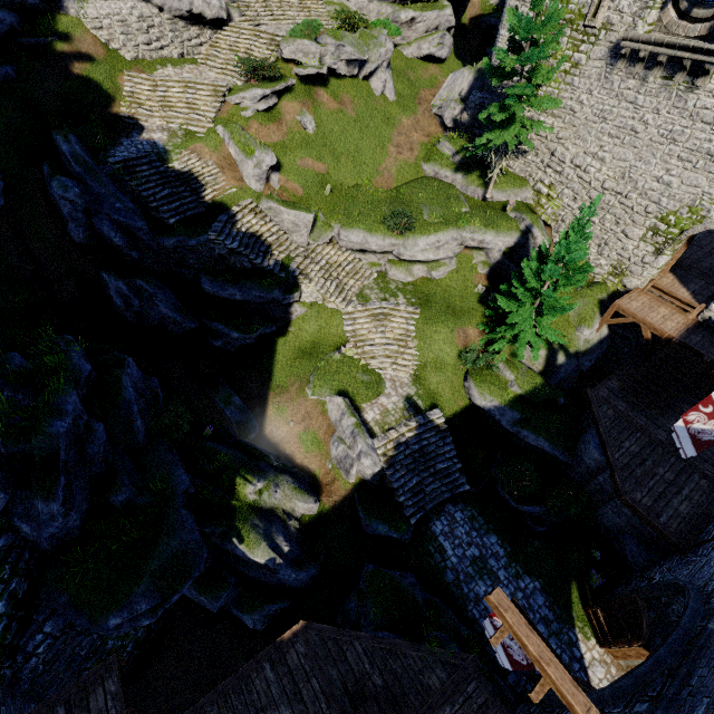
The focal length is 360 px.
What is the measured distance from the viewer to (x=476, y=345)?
19.6 m

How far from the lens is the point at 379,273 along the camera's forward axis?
2181 centimetres

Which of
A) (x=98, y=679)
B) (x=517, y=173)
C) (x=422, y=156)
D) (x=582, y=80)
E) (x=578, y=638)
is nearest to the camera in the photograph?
(x=98, y=679)

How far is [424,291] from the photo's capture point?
20.8 m

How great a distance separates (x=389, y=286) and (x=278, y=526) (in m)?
13.9

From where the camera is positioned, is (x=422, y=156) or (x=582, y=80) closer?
(x=582, y=80)

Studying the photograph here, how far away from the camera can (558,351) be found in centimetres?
1997

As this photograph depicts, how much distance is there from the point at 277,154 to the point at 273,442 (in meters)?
16.4

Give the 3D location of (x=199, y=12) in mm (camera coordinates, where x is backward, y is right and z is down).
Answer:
(-21016, -9293, -20260)

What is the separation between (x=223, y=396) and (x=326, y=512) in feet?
24.6

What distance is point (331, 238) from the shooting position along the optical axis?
69.4 feet

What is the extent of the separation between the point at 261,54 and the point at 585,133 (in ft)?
62.4

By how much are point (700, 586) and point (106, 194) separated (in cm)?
2636

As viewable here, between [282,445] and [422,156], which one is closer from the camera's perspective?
[282,445]

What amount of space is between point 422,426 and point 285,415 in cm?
703

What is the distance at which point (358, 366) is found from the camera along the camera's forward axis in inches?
754

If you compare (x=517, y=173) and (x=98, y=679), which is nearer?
(x=98, y=679)

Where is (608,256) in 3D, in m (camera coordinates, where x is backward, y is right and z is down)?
(-20.55, 14.48, -5.81)

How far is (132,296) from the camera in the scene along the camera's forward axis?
57.0 ft

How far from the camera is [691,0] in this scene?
595 inches

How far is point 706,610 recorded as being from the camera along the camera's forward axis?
9.09m

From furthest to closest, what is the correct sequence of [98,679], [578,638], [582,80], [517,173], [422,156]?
[422,156]
[517,173]
[582,80]
[578,638]
[98,679]

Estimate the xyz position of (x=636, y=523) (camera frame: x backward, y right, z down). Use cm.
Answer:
(-1479, 1158, 691)
